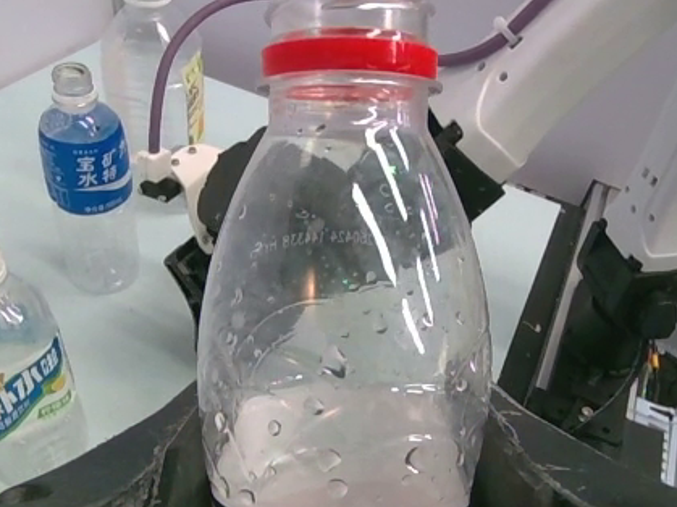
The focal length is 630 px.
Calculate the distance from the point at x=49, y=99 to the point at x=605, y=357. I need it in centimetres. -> 71.9 centimetres.
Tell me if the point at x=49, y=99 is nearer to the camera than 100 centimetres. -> Yes.
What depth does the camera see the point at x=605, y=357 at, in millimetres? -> 553 millimetres.
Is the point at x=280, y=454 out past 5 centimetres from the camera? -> Yes.
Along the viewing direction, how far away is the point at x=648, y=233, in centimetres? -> 45.8 centimetres.
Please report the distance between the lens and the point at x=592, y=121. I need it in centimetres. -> 78.2 centimetres.
